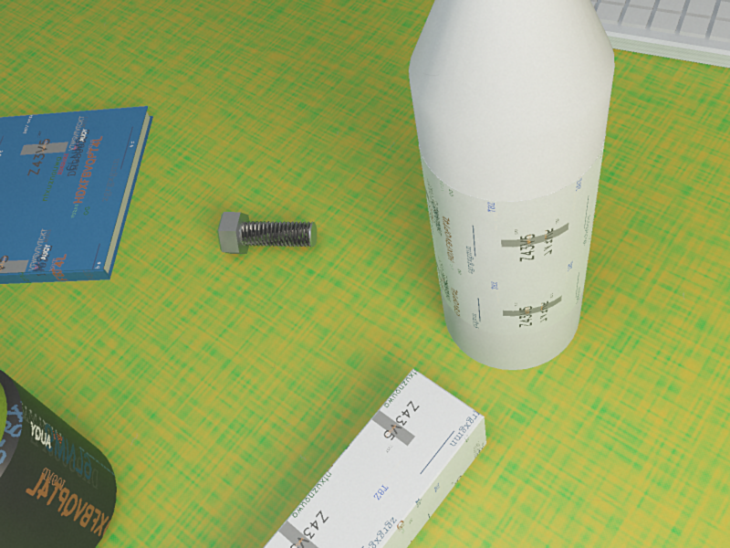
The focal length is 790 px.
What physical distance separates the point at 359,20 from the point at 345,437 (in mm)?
334

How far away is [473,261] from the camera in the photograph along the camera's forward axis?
35.4 cm

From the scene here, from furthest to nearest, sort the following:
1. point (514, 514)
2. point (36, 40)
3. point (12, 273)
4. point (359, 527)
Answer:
point (36, 40), point (12, 273), point (514, 514), point (359, 527)

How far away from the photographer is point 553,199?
0.311 meters

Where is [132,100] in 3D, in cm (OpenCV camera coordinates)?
(-17.5, -13.1, 60.0)

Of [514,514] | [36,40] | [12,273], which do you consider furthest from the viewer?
[36,40]

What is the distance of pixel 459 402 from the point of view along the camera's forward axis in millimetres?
388

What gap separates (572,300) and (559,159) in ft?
0.392

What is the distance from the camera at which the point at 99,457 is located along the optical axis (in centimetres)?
42.1

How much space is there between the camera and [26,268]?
51.2 centimetres

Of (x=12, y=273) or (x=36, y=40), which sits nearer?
(x=12, y=273)

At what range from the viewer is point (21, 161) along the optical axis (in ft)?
1.858

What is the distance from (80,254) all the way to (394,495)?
0.269 meters

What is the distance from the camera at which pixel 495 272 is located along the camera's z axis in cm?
35.3

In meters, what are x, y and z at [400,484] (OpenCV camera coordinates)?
(0.016, 0.098, 0.370)

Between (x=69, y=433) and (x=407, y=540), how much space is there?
17.4 centimetres

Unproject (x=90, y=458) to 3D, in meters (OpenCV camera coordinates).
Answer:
(-0.140, 0.094, 0.405)

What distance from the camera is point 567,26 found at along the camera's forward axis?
262mm

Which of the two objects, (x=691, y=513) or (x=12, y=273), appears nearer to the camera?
(x=691, y=513)

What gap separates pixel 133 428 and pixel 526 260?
246 millimetres

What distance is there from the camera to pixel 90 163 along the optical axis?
1.818 ft

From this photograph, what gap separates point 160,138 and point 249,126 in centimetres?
6.6

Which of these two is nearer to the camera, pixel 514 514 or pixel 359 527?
pixel 359 527
